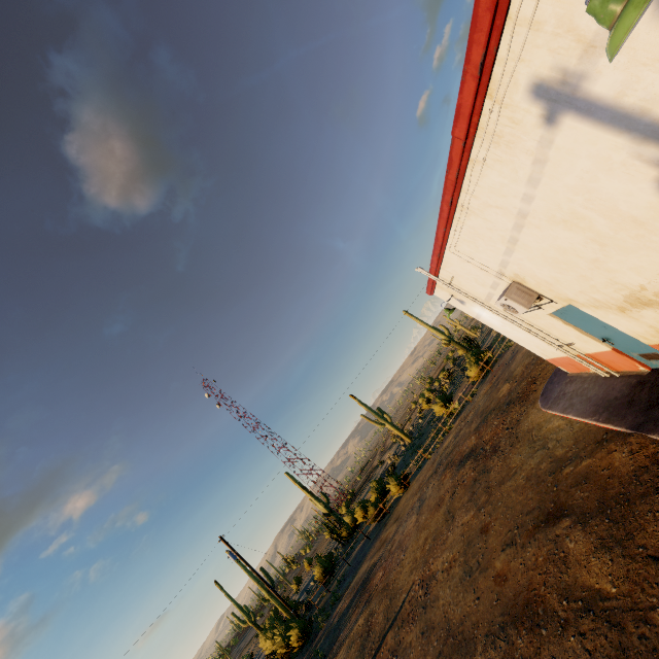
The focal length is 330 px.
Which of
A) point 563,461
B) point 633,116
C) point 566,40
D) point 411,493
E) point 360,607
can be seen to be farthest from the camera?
point 411,493

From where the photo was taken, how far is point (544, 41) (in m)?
2.67

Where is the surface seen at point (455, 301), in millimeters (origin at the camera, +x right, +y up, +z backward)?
(4103, 921, -10719)

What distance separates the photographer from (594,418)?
24.7ft

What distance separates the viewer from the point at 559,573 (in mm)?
5645

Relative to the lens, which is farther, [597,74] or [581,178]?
[581,178]

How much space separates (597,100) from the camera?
2820 millimetres

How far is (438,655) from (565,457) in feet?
17.4

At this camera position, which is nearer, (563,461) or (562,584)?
(562,584)

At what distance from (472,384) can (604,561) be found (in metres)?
23.0

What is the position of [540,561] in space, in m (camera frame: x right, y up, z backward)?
(3.99, -4.40, -6.24)

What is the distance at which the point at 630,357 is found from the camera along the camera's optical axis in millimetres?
6902

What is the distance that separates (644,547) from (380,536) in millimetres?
20209

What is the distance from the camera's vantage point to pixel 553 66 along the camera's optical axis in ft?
9.16

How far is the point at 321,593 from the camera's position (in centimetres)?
2617

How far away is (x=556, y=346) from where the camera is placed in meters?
8.43

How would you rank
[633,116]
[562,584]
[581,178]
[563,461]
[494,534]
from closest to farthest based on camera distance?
[633,116] < [581,178] < [562,584] < [563,461] < [494,534]

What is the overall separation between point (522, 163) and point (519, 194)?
23.1 inches

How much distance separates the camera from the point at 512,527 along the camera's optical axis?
25.7 feet

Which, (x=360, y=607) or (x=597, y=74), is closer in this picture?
(x=597, y=74)

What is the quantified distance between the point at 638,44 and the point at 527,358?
50.0ft

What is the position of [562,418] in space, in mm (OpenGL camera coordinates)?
(6415, -2450, -9062)

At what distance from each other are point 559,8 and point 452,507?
44.6 feet
